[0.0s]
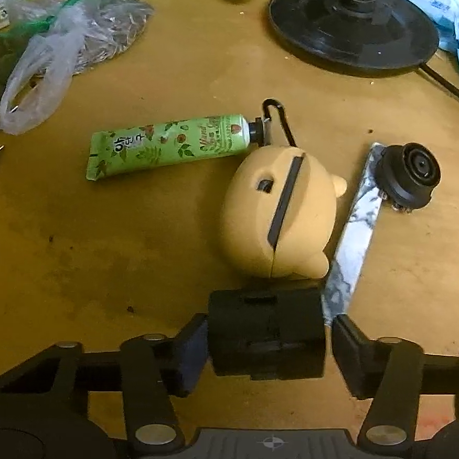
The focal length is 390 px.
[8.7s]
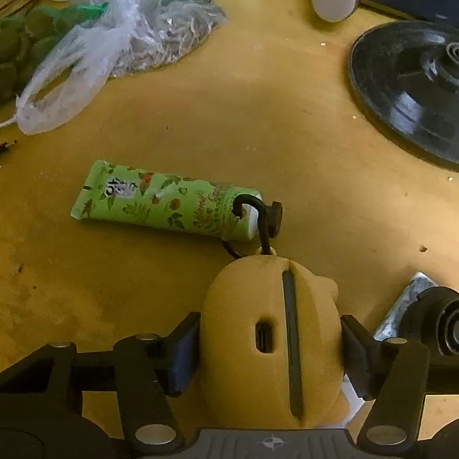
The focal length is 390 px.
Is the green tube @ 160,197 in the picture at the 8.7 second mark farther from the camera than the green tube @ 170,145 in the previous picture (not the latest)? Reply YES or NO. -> NO
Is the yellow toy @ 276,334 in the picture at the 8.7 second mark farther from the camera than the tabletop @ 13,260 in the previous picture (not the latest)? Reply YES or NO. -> NO
